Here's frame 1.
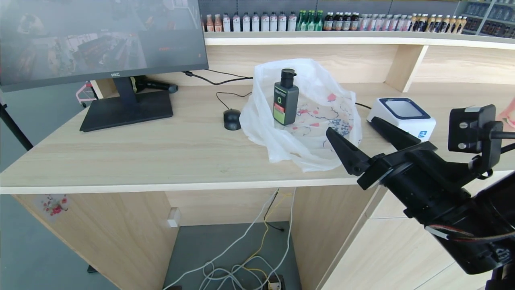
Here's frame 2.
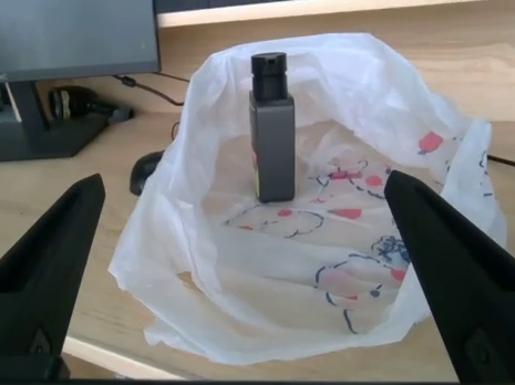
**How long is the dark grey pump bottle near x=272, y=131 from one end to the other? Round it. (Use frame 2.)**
14 cm

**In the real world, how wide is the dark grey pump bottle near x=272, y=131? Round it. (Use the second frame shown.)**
4 cm

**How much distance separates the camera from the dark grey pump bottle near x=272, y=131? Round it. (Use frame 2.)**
34 cm

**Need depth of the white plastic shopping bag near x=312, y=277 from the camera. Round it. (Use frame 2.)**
26 cm

